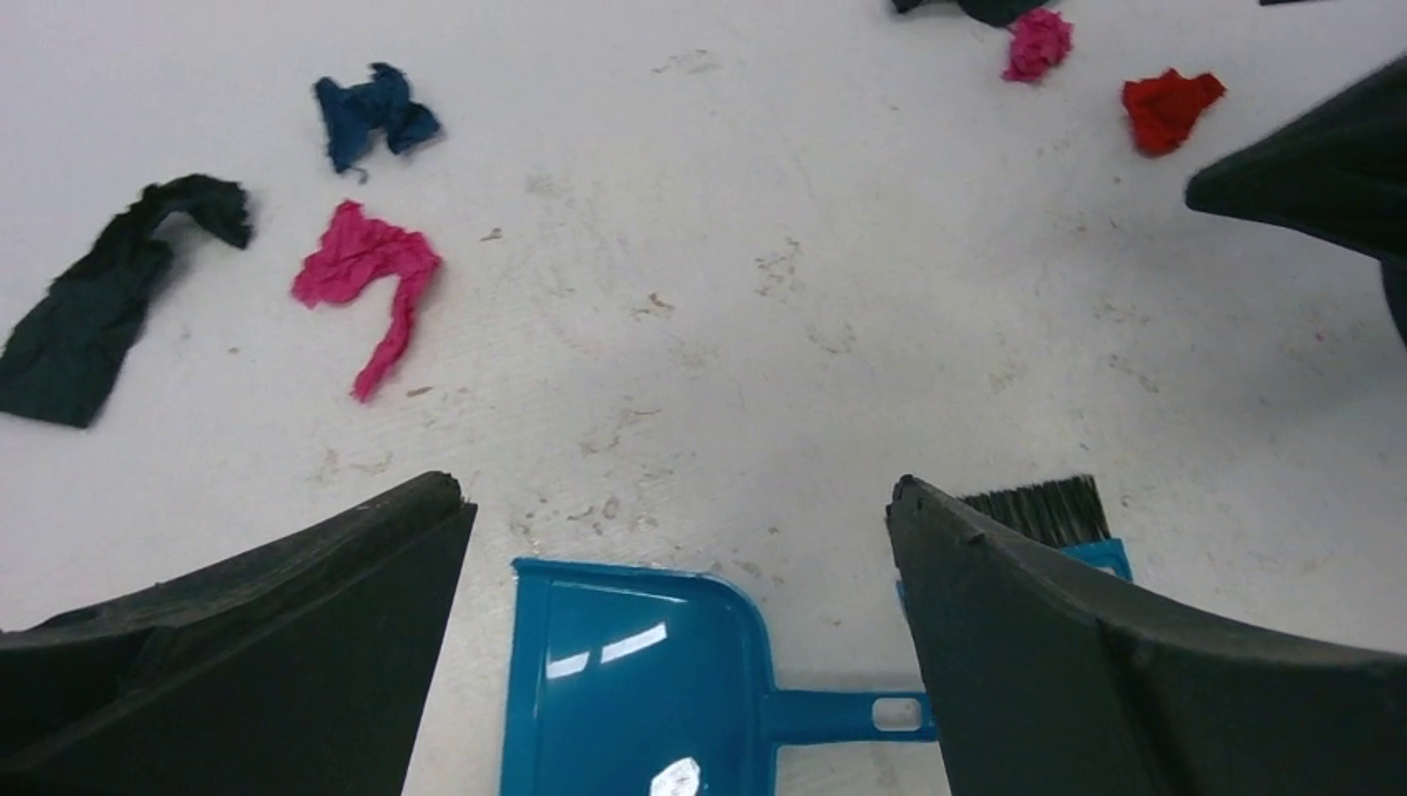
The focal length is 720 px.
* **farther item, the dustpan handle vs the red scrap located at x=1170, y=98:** the red scrap
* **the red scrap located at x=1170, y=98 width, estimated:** 5.0 cm
